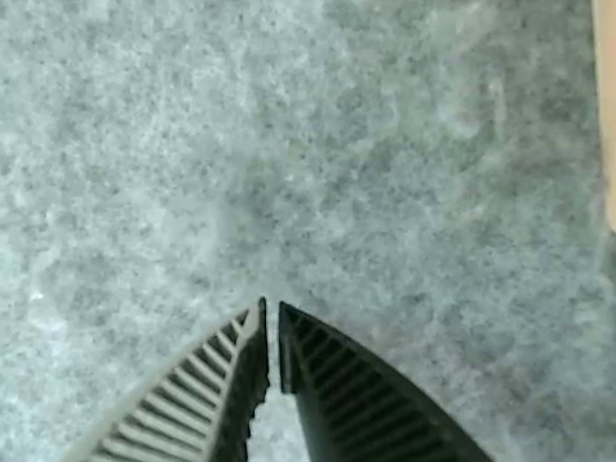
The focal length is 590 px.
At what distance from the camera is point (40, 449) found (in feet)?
0.478

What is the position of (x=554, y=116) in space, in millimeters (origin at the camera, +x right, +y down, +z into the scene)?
(50, -23, 118)

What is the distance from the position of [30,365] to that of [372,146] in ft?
0.311

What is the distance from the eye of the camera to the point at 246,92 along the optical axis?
12.1 centimetres

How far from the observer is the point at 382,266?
128 millimetres

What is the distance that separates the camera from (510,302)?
12.7 cm

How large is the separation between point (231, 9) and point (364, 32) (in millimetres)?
27

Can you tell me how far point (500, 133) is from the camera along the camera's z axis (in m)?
0.119

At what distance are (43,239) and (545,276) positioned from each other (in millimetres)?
110

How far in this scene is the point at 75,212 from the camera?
130 millimetres

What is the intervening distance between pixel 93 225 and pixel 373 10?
0.075m

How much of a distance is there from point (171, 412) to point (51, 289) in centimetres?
5.9

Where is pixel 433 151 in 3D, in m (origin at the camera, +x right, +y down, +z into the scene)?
(0.026, -0.016, 0.121)

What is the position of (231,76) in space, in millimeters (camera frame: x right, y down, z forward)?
(-16, -31, 120)

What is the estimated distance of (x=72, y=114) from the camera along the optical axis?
0.124m

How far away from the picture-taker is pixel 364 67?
0.388ft

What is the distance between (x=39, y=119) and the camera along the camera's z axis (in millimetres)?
125
